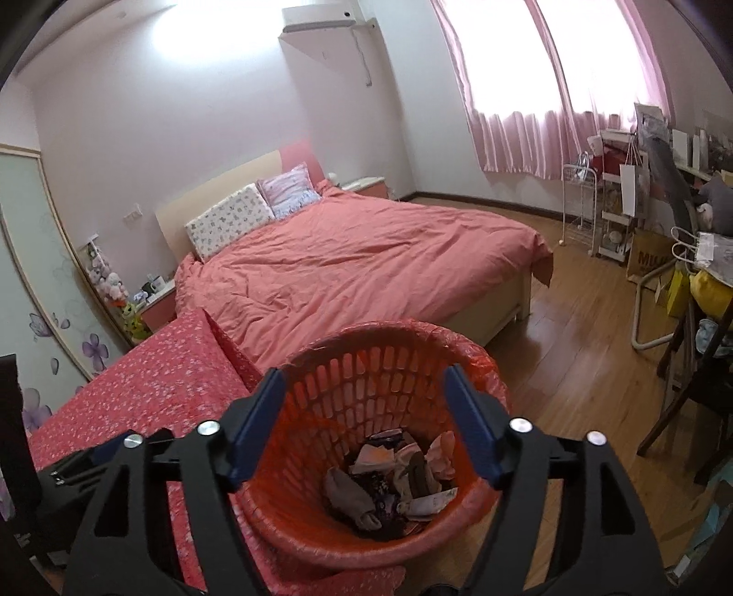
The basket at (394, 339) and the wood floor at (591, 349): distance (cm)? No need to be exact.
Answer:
Somewhere around 107 cm.
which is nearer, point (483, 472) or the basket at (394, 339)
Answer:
Point (483, 472), by the look of it.
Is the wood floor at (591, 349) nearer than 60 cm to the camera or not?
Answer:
No.
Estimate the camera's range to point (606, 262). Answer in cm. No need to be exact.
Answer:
It's 124 cm away.
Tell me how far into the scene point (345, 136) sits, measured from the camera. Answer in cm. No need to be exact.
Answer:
Roughly 238 cm.
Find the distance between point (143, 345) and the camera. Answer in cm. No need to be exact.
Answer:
Roughly 48 cm from the viewpoint.
